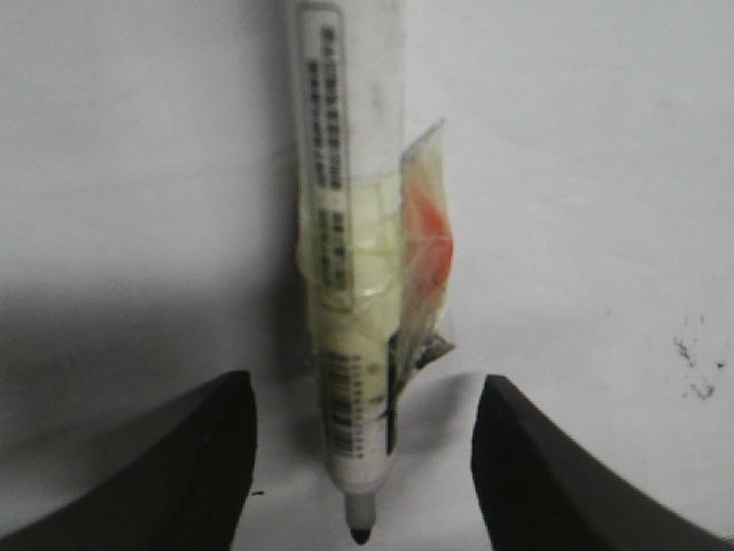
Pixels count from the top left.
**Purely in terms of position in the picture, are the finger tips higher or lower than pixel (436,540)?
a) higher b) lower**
a) higher

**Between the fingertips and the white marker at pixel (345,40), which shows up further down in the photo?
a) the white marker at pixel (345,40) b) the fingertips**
b) the fingertips

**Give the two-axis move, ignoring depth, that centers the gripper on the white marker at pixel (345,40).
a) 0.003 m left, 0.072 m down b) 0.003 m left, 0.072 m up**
b) 0.003 m left, 0.072 m up

